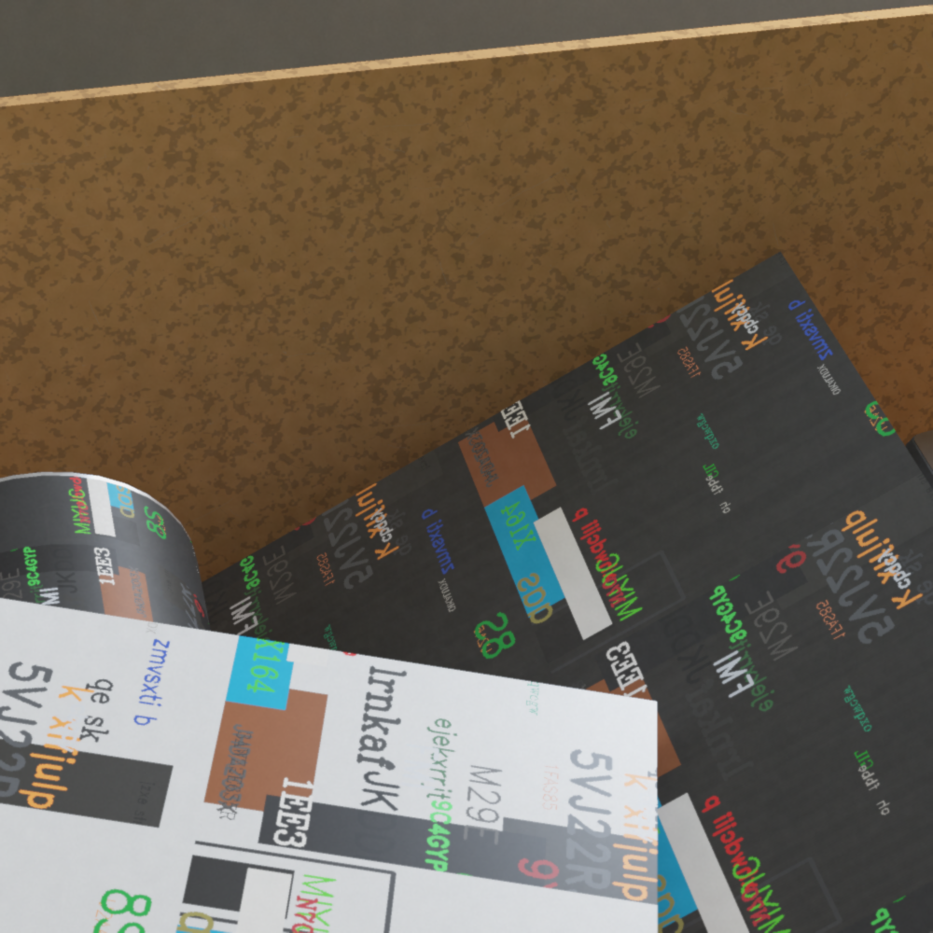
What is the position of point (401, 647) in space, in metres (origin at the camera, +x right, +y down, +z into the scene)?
(-0.014, 0.038, 0.567)

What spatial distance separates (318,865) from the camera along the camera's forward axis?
45.3 cm

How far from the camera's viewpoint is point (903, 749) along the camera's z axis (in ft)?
1.589

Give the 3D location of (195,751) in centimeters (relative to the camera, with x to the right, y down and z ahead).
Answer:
(-4.8, 5.0, 47.3)

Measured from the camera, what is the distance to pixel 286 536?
61.2cm

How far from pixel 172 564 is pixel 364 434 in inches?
4.78

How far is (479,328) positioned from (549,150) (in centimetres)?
4.9

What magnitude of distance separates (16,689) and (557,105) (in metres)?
0.204

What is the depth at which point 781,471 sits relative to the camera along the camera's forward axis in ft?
1.805

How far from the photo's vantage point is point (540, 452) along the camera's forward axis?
59.1cm

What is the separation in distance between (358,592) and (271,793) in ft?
0.407

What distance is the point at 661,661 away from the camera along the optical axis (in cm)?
52.8

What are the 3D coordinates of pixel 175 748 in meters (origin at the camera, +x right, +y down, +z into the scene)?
(-0.051, 0.049, 0.472)

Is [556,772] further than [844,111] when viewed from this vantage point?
No

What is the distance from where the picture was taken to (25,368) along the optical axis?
0.616 metres

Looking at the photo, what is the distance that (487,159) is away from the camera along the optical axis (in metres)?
0.612

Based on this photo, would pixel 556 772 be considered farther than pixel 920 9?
No

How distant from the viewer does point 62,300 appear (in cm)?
60.8

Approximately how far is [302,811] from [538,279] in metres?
0.204

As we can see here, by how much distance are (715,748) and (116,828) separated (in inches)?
4.66
